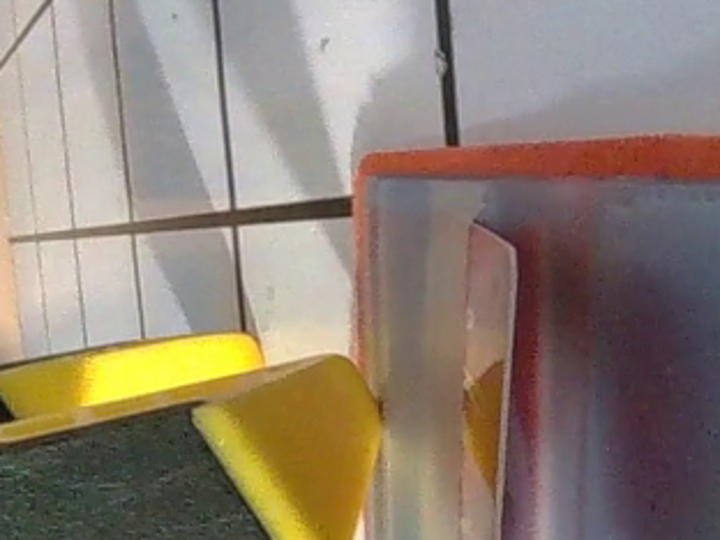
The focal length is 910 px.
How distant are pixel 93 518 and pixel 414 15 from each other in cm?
8.9

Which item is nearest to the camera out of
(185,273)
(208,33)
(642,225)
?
(642,225)

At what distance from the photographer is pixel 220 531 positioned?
124 millimetres

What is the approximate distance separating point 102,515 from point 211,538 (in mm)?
14

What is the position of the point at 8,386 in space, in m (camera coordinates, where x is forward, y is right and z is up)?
(0.206, -0.077, -0.026)

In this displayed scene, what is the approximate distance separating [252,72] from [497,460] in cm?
12.2

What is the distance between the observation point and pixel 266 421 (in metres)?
0.131

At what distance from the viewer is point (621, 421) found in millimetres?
106

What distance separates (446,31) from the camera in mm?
140

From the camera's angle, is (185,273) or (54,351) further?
(54,351)

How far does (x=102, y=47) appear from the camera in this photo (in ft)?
1.089

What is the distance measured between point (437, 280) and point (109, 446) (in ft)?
0.174

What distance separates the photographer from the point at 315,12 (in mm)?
180

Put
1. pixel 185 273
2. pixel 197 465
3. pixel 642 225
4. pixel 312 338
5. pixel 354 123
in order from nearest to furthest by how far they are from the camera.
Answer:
1. pixel 642 225
2. pixel 197 465
3. pixel 354 123
4. pixel 312 338
5. pixel 185 273

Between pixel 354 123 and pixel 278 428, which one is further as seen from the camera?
pixel 354 123

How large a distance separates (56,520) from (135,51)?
20.8 cm

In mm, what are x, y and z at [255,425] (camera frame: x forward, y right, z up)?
(128, -14, -22)

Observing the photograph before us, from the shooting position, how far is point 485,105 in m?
0.133

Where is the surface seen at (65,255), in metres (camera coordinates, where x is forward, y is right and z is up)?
(0.435, -0.135, 0.006)

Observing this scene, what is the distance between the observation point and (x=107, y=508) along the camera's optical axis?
0.119 metres

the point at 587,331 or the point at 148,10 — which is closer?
the point at 587,331

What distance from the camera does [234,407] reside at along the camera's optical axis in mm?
126
